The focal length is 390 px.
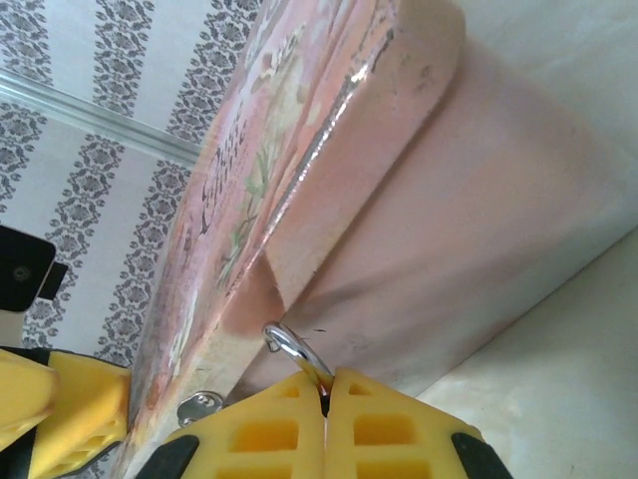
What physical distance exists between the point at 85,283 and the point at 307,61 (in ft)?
2.405

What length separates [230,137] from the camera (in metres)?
0.166

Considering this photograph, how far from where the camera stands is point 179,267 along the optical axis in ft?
0.623

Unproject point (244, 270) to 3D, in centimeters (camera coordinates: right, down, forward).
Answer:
(-1.6, 0.6, 8.7)

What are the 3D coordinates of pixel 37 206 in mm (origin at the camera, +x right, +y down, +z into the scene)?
(-492, -66, 677)

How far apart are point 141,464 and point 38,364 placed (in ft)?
0.180

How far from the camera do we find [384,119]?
6.4 centimetres

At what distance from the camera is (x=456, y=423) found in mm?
67

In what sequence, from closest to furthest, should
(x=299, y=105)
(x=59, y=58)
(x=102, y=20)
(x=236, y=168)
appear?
(x=299, y=105)
(x=236, y=168)
(x=102, y=20)
(x=59, y=58)

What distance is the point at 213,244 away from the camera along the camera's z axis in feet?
0.424

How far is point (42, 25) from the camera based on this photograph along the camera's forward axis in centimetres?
56.9

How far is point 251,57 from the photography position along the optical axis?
0.581 ft

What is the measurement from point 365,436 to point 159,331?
14.5 centimetres

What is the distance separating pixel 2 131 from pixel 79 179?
139mm

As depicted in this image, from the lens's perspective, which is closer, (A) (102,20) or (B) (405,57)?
(B) (405,57)

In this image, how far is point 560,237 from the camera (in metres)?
0.094

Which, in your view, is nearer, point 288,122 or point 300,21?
point 288,122

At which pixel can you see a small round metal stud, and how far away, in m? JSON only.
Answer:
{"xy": [199, 406], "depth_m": 0.117}
